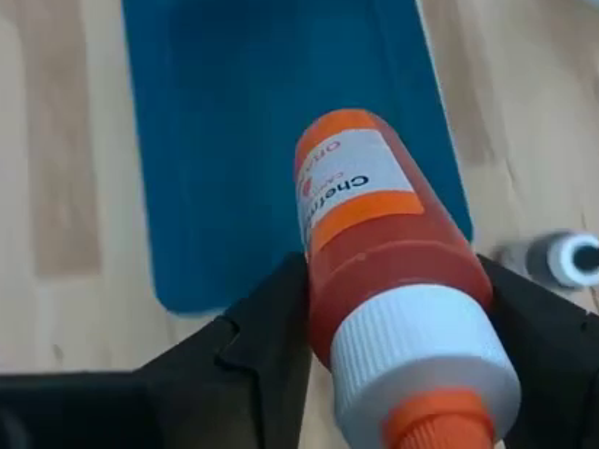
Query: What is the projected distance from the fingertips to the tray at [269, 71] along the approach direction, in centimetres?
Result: Around 27.2 centimetres to go.
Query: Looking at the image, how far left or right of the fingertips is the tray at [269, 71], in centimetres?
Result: Around 6.8 centimetres to the left.
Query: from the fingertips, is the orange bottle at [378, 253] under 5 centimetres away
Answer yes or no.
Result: Yes
